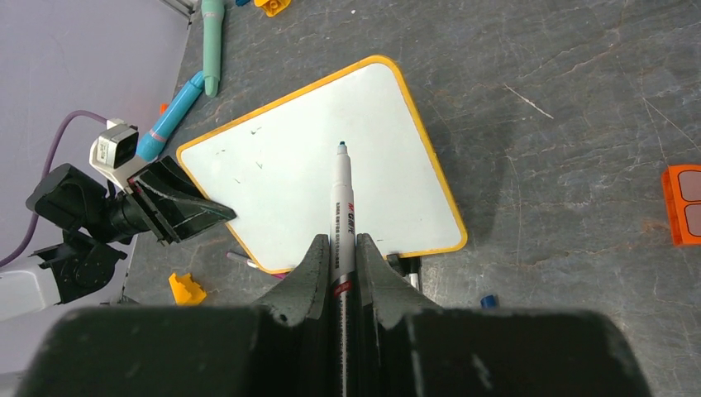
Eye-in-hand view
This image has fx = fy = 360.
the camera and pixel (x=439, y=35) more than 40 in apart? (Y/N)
N
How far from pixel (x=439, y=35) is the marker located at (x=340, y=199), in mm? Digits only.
398
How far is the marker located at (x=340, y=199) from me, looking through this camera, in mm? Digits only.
149
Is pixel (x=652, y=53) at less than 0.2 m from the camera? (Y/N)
N
